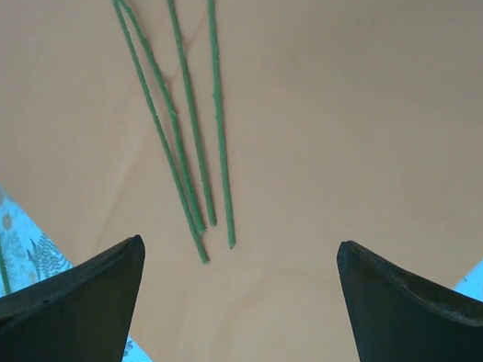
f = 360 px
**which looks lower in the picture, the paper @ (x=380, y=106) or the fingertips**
the fingertips

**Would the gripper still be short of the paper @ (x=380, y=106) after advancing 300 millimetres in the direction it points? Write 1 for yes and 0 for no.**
0

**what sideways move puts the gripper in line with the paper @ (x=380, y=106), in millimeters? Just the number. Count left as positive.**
-96

